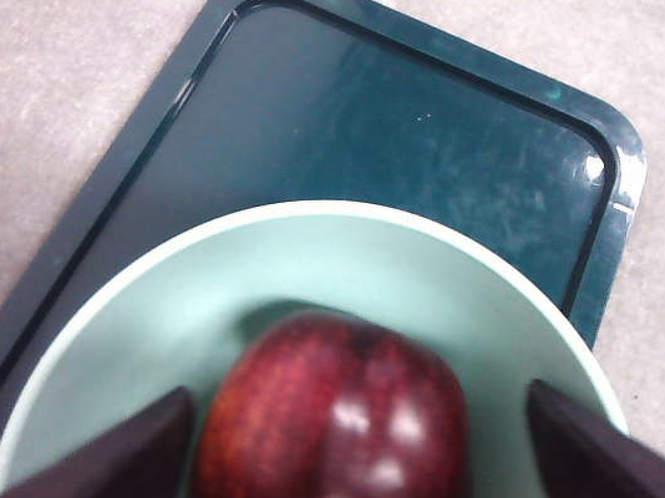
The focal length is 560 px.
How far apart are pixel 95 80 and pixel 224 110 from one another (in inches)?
1.81

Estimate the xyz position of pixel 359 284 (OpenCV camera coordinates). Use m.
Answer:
(0.007, 0.009, 0.144)

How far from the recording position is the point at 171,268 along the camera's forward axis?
0.121m

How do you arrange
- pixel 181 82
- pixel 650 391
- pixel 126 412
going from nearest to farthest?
pixel 126 412 → pixel 650 391 → pixel 181 82

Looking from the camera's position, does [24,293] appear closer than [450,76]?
Yes

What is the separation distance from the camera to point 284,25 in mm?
208

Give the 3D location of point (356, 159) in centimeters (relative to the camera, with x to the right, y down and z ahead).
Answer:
(0.8, -3.0, 19.1)

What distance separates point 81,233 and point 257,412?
99mm

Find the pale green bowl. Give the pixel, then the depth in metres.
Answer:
[365,232], 0.129 metres

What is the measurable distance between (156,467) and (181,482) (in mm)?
14

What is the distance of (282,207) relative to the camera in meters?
0.124

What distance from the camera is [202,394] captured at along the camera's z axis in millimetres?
151

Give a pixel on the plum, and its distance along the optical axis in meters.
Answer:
[329,450], 0.105 meters

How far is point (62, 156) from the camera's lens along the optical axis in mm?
190

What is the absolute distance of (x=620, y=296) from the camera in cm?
18.1

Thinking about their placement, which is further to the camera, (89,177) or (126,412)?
(89,177)

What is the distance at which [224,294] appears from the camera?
0.457 ft

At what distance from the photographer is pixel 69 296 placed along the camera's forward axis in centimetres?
17.2
